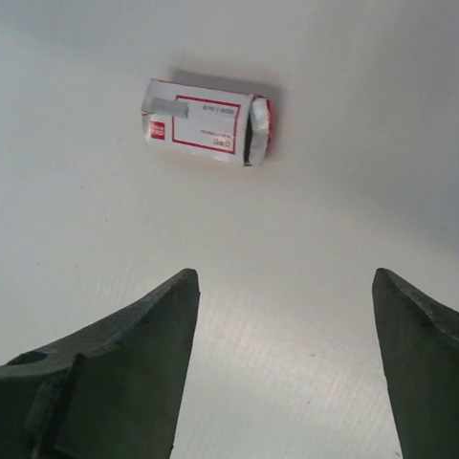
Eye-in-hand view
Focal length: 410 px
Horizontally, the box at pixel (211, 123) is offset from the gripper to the left.
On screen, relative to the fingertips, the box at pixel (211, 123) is higher.
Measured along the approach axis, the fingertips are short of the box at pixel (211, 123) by 10.3cm.
